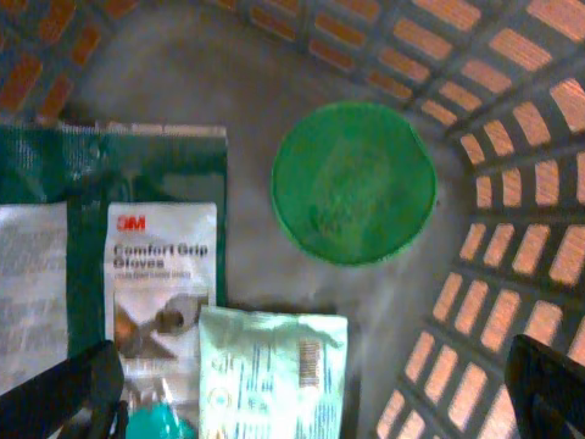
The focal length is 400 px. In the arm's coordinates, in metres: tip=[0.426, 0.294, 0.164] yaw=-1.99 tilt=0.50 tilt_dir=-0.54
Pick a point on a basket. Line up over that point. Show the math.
Basket: pixel (230, 84)
Where the gripper would land: (298, 287)
Offset right in the image ~ -0.041 m
Offset up in the image ~ 0.120 m
Image right, in the arm's axes = (cos(yaw), sin(yaw)) = (cos(-1.99), sin(-1.99)) = (-0.407, -0.913)
Image up, in the arm's axes = (-sin(yaw), cos(yaw)) = (0.913, -0.407)
Move = offset right * image right + offset up * image up = -0.041 * (-0.407, -0.913) + 0.120 * (0.913, -0.407) = (0.126, -0.011) m
New position = tip + move = (0.426, 0.294) + (0.126, -0.011) = (0.552, 0.283) m
Distance to move = sqrt(0.126**2 + (-0.011)**2) = 0.126 m
Lined up to begin with (within 0.02 m)? 0.126 >= 0.02, so no
